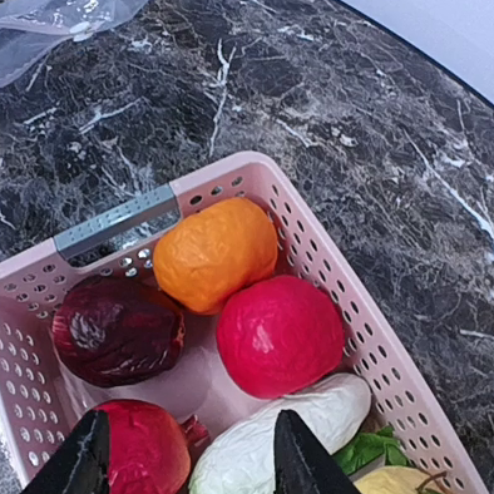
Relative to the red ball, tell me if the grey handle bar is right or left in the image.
left
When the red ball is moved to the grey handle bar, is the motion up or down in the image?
up
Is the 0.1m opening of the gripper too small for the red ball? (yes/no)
no
